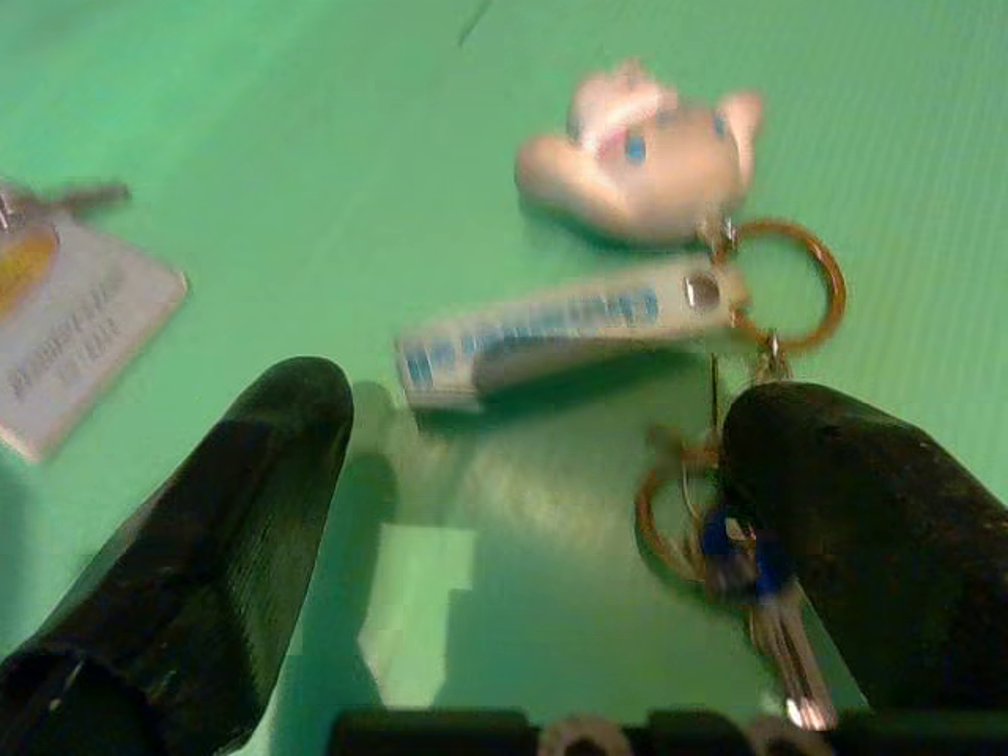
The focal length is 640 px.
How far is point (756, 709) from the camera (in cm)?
8.8
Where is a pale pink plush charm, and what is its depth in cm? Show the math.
Location: (649, 166)
Opposite edges: (567, 134), (748, 183)
Size in the image = sqrt((748 - 567)^2 + (183 - 134)^2) = 188 px
Real size ≈ 3.2 cm
Depth = focal length * real size / size in the image = 640 * 3.2 / 188 = 10.9 cm
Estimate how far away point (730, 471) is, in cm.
10.4
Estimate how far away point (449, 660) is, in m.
0.10
